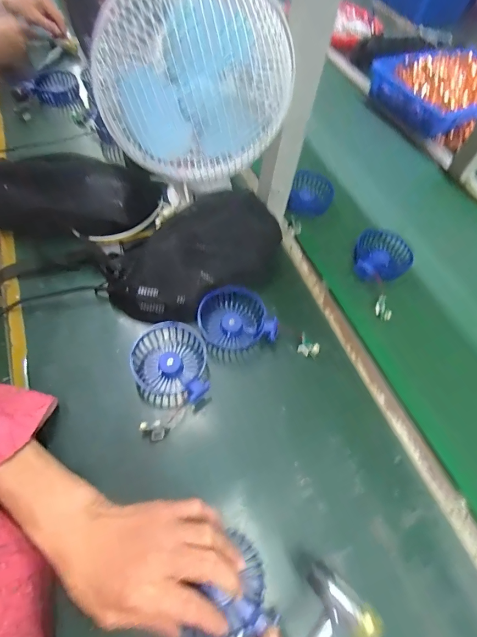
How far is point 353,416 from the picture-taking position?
42.4 cm

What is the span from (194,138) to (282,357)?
0.292 meters

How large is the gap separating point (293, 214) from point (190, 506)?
467 millimetres

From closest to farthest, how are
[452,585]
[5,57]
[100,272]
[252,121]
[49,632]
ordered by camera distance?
[49,632] → [452,585] → [252,121] → [100,272] → [5,57]

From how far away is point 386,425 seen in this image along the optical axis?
418 mm

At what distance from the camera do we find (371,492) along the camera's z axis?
0.383m

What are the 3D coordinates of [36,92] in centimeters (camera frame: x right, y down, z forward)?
(-40.5, -45.2, 69.2)

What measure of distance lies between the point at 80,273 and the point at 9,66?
630 mm

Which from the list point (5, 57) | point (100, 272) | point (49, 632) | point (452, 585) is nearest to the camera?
point (49, 632)

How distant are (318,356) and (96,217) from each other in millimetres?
389

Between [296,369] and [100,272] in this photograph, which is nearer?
[296,369]

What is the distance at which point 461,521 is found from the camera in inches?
14.69

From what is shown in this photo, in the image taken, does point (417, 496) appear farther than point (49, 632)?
Yes

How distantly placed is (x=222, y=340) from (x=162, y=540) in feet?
0.773

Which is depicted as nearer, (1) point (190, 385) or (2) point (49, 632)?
(2) point (49, 632)

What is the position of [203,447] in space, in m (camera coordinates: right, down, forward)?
(-0.042, 0.154, 0.413)

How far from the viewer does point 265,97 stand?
398mm

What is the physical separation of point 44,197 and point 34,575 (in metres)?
0.467

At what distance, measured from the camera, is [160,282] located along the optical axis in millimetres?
472

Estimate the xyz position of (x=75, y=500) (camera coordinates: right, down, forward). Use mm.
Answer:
(-146, 163, 309)

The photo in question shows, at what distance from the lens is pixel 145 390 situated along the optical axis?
1.403 ft

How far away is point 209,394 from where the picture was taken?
1.454 ft

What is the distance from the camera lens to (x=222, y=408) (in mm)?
435
